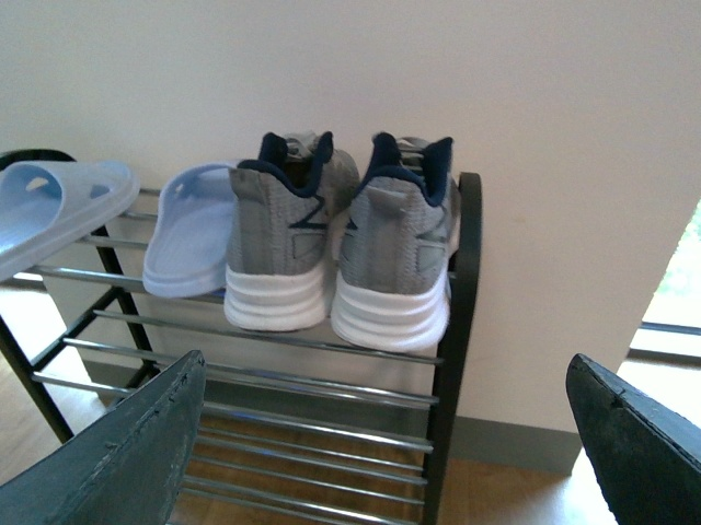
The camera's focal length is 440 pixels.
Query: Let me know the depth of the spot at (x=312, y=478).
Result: 75.0 cm, roughly.
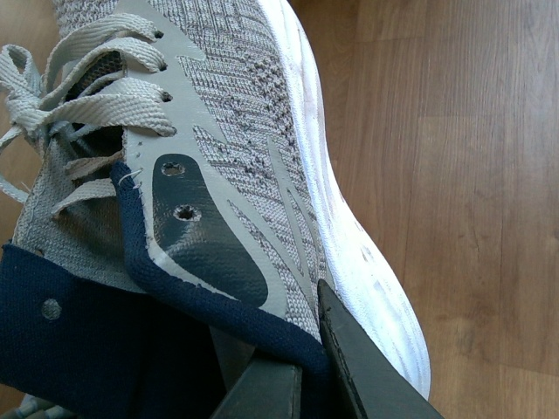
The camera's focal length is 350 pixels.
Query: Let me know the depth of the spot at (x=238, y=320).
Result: 6.4 cm, roughly.
